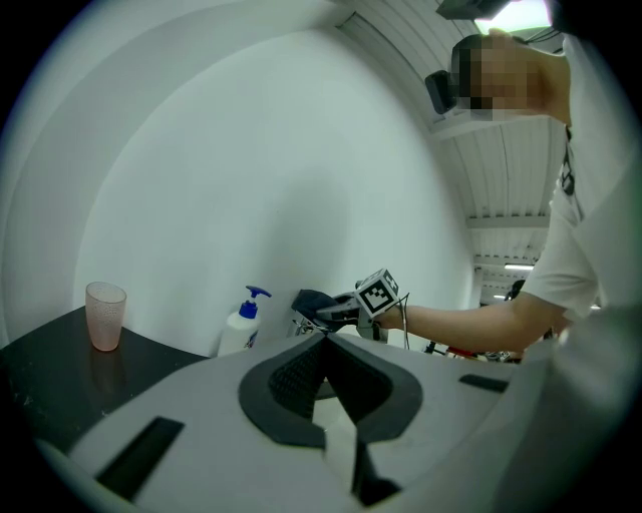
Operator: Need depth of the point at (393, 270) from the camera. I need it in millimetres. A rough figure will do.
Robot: The point at (393, 270) lies at roughly 599 mm from the camera.
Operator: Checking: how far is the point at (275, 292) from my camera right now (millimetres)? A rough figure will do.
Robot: The point at (275, 292) sits 362 mm from the camera.
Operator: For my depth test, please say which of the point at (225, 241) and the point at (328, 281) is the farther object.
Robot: Of the point at (225, 241) and the point at (328, 281), the more remote from the camera is the point at (328, 281).
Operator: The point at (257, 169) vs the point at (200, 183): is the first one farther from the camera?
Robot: Yes.
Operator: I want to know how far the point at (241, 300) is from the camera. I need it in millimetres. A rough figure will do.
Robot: The distance from the camera to the point at (241, 300) is 321 mm.
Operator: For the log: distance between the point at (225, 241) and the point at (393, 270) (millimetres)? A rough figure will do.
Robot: Taking depth into account, the point at (225, 241) and the point at (393, 270) are 600 mm apart.
